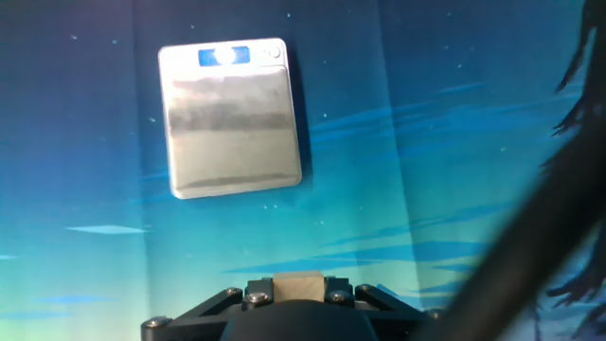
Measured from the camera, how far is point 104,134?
0.353 metres

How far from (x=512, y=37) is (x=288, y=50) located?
0.682 ft

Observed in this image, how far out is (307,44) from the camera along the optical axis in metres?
0.378

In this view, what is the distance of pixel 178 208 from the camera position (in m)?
0.353

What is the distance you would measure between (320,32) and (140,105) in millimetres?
167

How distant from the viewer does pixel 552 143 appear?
15.35 inches

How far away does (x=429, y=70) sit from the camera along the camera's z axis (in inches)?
15.17

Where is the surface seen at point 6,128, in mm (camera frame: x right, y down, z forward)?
(-242, -31, 347)

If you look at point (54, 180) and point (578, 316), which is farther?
point (578, 316)

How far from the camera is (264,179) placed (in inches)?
13.75

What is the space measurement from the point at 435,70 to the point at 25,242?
14.62 inches

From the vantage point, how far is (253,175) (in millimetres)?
348

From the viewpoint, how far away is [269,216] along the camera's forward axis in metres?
0.359

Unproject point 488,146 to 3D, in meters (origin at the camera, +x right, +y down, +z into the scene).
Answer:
(0.163, -0.018, 0.383)

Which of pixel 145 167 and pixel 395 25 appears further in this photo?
pixel 395 25

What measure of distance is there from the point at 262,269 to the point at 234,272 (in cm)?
2.3

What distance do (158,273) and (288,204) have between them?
0.388ft

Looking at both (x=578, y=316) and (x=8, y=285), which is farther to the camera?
(x=578, y=316)

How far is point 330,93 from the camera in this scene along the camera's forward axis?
375mm

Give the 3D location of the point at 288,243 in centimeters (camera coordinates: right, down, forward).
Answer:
(-1.5, 6.5, 35.8)

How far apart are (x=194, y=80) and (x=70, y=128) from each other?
0.355ft
